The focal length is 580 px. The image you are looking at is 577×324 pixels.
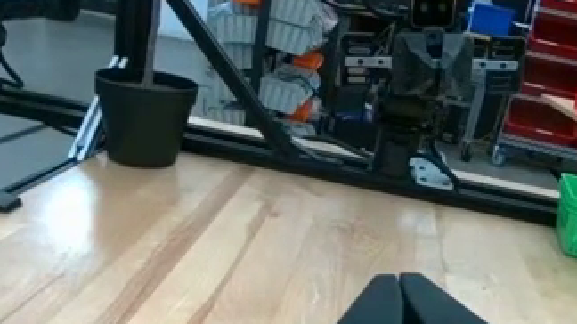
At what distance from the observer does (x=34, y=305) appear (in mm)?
398

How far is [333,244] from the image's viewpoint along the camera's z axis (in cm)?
56.2

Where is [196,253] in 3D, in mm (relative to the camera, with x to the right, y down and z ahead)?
(-78, 80, 506)

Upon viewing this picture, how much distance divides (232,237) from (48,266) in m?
0.16

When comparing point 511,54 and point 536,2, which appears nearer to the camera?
point 511,54

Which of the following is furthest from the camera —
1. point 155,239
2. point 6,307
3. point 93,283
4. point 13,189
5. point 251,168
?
point 251,168

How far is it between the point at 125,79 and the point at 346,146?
1.080 ft

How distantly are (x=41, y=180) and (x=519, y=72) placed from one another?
49.6 cm

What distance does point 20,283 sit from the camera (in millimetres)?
422

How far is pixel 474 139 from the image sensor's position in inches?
152.95

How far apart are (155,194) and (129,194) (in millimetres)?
27

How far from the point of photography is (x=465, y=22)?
0.58m

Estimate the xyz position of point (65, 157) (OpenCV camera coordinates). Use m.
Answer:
(-0.257, -0.004, 0.695)

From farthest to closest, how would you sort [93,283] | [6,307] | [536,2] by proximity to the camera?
1. [536,2]
2. [93,283]
3. [6,307]

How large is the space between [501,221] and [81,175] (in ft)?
1.62

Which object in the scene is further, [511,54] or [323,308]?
[511,54]

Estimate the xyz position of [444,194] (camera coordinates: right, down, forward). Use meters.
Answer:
(0.202, 0.043, 0.731)

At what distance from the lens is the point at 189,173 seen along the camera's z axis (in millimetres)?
697

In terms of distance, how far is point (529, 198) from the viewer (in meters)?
0.76

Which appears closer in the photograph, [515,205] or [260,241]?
[260,241]

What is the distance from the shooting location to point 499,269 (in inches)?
22.21

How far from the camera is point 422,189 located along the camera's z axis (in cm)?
73.4

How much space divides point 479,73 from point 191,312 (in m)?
0.39
